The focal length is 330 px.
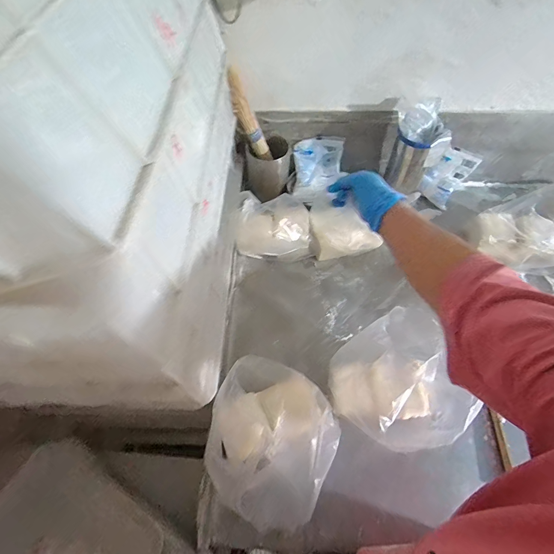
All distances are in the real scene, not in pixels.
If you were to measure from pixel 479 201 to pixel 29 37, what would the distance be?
3.249 feet

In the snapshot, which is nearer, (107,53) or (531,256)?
(107,53)

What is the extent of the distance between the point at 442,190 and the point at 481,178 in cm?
16.5

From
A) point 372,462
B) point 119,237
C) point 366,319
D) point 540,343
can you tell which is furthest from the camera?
point 366,319

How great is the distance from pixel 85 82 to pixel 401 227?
42.3cm

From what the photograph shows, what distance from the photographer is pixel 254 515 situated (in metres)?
0.41

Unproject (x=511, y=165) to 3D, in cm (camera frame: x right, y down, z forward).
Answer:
(62.7, -29.9, 86.9)

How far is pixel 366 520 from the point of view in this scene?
1.626 ft

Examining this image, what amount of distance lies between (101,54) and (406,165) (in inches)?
27.21

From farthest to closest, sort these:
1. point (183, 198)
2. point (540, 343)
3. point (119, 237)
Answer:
point (183, 198) > point (540, 343) > point (119, 237)

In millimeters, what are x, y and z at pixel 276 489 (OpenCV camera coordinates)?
(0, 286, 437)

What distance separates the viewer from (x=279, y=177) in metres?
0.80

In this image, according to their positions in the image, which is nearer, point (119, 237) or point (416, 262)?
point (119, 237)

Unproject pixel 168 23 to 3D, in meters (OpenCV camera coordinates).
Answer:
(-0.101, -0.237, 0.305)

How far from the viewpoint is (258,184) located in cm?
80.7

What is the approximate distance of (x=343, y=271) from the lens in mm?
755

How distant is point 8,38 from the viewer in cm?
15.4

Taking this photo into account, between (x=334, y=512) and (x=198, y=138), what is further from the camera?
(x=334, y=512)

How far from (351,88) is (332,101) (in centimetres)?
4.8

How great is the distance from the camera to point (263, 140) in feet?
2.50

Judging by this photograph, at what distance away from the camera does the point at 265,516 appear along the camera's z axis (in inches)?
16.34

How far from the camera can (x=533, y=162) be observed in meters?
0.86

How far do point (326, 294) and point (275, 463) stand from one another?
1.212 ft
